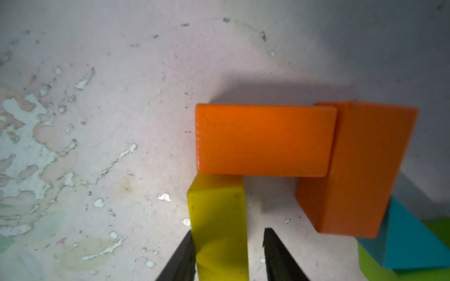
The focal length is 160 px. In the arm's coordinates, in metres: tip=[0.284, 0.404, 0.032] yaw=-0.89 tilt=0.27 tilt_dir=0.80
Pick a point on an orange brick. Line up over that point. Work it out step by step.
Orange brick: pixel (263, 141)
Where the gripper would land: (226, 233)
Offset right in the picture ≈ 0.016 m
Offset up in the picture ≈ 0.055 m
Picture right, in the arm's axes = (cos(yaw), sin(yaw)) = (cos(-0.89), sin(-0.89)) = (0.629, -0.777)
Picture up, in the arm's axes = (-sin(yaw), cos(yaw)) = (0.777, 0.629)
Move = offset right * picture right + offset up * picture up = 0.016 * (0.629, -0.777) + 0.055 * (0.777, 0.629) = (0.053, 0.022) m
Goal = tip + move = (0.284, 0.404) + (0.053, 0.022) = (0.337, 0.426) m
Distance to move = sqrt(0.053^2 + 0.022^2) = 0.057 m
Lined up to begin with (within 0.02 m)? 0.057 >= 0.02, so no
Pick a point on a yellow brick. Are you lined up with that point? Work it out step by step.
Yellow brick: pixel (219, 219)
Where the gripper would land: (226, 233)
Offset right in the picture ≈ -0.003 m
Offset up in the picture ≈ 0.020 m
Picture right, in the arm's axes = (cos(yaw), sin(yaw)) = (cos(-0.89), sin(-0.89)) = (0.629, -0.777)
Picture up, in the arm's axes = (-sin(yaw), cos(yaw)) = (0.777, 0.629)
Move = offset right * picture right + offset up * picture up = -0.003 * (0.629, -0.777) + 0.020 * (0.777, 0.629) = (0.014, 0.015) m
Goal = tip + move = (0.284, 0.404) + (0.014, 0.015) = (0.298, 0.419) m
Distance to move = sqrt(0.014^2 + 0.015^2) = 0.021 m
Lined up (within 0.02 m)? 0.021 >= 0.02, so no
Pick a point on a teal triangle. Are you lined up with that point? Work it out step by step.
Teal triangle: pixel (409, 238)
Where the gripper would land: (226, 233)
Offset right in the picture ≈ 0.091 m
Offset up in the picture ≈ 0.010 m, ignoring height (the point only appears below the landing spot because of the viewpoint)
Picture right, in the arm's axes = (cos(yaw), sin(yaw)) = (cos(-0.89), sin(-0.89)) = (0.629, -0.777)
Picture up, in the arm's axes = (-sin(yaw), cos(yaw)) = (0.777, 0.629)
Move = offset right * picture right + offset up * picture up = 0.091 * (0.629, -0.777) + 0.010 * (0.777, 0.629) = (0.065, -0.064) m
Goal = tip + move = (0.284, 0.404) + (0.065, -0.064) = (0.349, 0.340) m
Distance to move = sqrt(0.065^2 + (-0.064)^2) = 0.091 m
Lined up (within 0.02 m)? 0.091 >= 0.02, so no
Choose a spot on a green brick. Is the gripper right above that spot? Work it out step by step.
Green brick: pixel (373, 267)
Where the gripper would land: (226, 233)
Offset right in the picture ≈ 0.094 m
Offset up in the picture ≈ -0.024 m
Picture right, in the arm's axes = (cos(yaw), sin(yaw)) = (cos(-0.89), sin(-0.89)) = (0.629, -0.777)
Picture up, in the arm's axes = (-sin(yaw), cos(yaw)) = (0.777, 0.629)
Move = offset right * picture right + offset up * picture up = 0.094 * (0.629, -0.777) + (-0.024) * (0.777, 0.629) = (0.040, -0.088) m
Goal = tip + move = (0.284, 0.404) + (0.040, -0.088) = (0.324, 0.316) m
Distance to move = sqrt(0.040^2 + (-0.088)^2) = 0.097 m
Lined up (within 0.02 m)? 0.097 >= 0.02, so no
